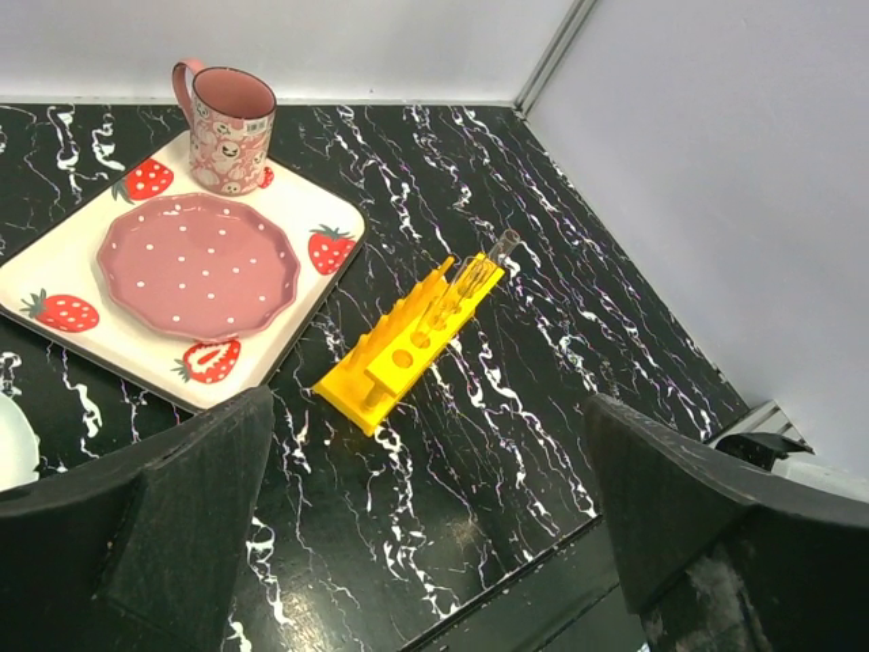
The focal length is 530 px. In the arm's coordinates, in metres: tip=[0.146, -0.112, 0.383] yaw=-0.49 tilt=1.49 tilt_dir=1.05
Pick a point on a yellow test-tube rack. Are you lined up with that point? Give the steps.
Yellow test-tube rack: pixel (390, 356)
Spot straight below the gripper: (259, 596)
Gap right in the picture ≈ 0.071 m
Gap up in the picture ≈ 0.201 m
Picture right, in the arm's axes = (cos(yaw), sin(yaw)) = (cos(-0.49), sin(-0.49)) = (0.882, -0.471)
Picture up, in the arm's axes = (-sin(yaw), cos(yaw)) = (0.471, 0.882)
Move = gap right × picture right + gap up × picture up = 0.071 × (0.882, -0.471) + 0.201 × (0.471, 0.882) = (0.157, 0.144) m
New position = tip + move = (0.146, -0.112) + (0.157, 0.144) = (0.303, 0.032) m
Length of the move = √(0.157² + 0.144²) = 0.213 m
Lined up (within 0.02 m)? 0.213 ≥ 0.02, so no
